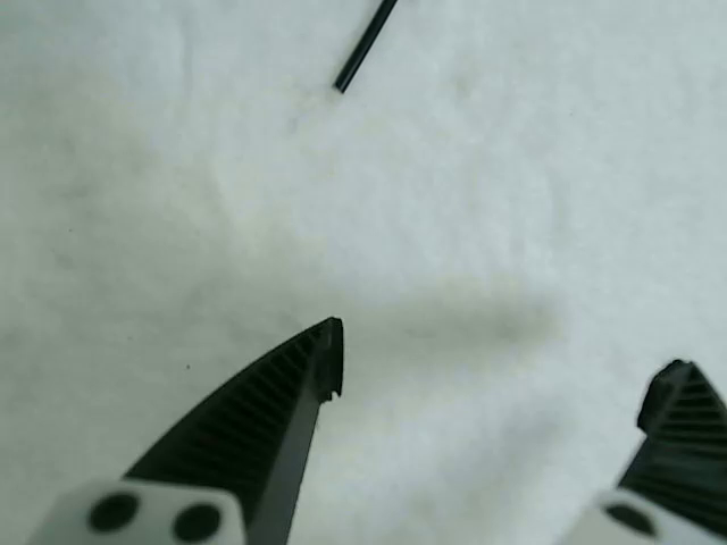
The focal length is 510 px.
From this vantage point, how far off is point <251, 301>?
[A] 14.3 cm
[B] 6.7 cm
A
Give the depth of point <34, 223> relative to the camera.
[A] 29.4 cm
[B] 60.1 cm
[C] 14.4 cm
C
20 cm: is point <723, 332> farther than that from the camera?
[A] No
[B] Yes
A
